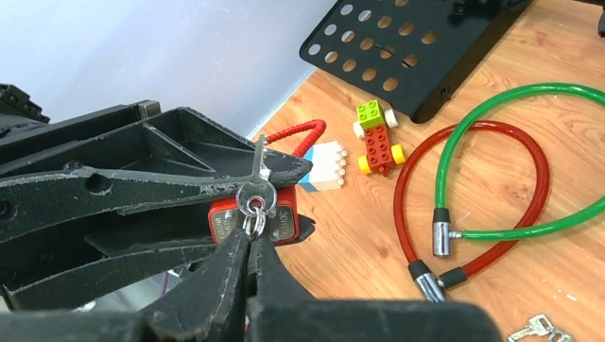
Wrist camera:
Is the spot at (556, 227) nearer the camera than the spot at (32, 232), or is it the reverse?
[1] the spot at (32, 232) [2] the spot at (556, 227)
[1]
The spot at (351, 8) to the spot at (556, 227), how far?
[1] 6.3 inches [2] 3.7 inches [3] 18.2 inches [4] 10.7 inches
[3]
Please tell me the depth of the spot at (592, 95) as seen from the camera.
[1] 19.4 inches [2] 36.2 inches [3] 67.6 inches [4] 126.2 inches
[1]
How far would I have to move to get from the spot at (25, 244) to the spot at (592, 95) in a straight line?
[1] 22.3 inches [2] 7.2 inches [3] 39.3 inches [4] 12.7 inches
[1]
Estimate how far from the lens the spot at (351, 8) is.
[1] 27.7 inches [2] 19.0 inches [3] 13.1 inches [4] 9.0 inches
[1]
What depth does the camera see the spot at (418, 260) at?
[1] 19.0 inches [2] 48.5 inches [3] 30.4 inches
[1]
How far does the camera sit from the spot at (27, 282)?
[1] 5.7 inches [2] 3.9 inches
[1]
